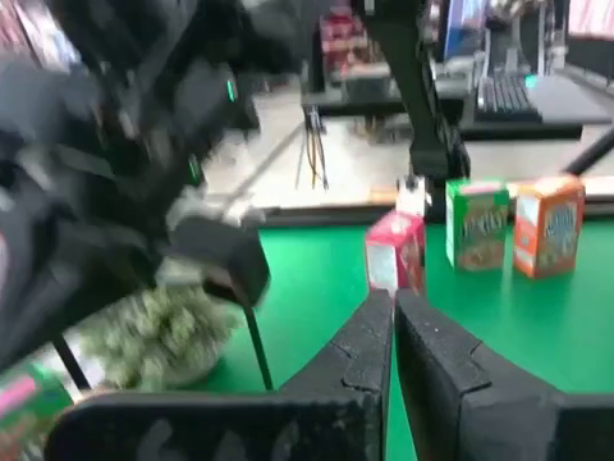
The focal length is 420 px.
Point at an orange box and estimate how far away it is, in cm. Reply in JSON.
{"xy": [550, 197], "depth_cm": 50.5}
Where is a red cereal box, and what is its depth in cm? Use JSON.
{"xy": [394, 238], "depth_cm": 44.9}
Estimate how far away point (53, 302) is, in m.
0.188
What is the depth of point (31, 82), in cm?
16.1
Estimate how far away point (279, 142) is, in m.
4.303
